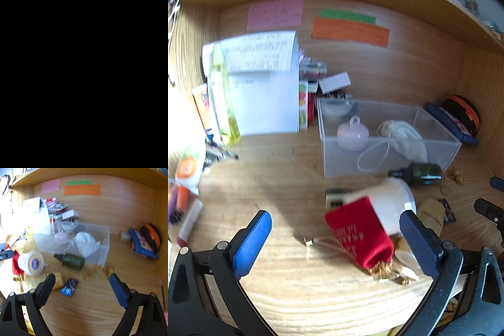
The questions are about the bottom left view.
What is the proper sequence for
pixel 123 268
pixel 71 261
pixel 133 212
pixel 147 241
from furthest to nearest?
pixel 133 212
pixel 147 241
pixel 123 268
pixel 71 261

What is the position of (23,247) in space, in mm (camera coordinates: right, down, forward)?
(-288, -25, 298)

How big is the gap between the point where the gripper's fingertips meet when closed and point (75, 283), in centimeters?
6.3

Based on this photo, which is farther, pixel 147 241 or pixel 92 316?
pixel 147 241

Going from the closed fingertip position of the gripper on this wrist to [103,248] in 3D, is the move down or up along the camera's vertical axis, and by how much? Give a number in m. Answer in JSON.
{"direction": "up", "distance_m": 0.046}

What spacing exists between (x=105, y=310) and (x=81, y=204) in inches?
18.39

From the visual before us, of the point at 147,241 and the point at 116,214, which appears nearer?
the point at 147,241

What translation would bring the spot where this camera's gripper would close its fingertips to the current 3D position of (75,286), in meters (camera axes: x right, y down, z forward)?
(-0.018, 0.040, 0.044)

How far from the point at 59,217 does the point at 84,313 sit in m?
0.42

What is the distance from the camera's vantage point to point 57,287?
0.539 ft

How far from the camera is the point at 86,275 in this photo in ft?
0.68

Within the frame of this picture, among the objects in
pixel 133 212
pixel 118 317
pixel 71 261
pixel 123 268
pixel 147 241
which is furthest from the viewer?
pixel 133 212

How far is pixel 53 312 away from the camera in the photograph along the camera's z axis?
0.394 ft

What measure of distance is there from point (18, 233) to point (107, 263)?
49.9cm

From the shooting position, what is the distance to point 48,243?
23.5cm

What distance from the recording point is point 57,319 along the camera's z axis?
0.355 ft

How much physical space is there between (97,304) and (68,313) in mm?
64

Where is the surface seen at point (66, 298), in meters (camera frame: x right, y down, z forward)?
(-0.037, 0.102, 0.152)

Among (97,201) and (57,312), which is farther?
(97,201)

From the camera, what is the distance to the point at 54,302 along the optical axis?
5.49 inches

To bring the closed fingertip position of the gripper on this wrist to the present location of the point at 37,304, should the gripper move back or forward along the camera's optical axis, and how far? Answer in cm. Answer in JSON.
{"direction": "back", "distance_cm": 7.9}

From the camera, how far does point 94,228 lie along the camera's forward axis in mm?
322

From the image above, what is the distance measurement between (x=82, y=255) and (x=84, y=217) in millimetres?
288

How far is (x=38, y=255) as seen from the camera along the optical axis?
187mm

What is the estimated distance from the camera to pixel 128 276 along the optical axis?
0.669 ft

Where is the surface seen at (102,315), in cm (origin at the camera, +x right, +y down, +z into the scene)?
(3.9, 13.0, 12.1)

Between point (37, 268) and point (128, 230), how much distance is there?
461mm
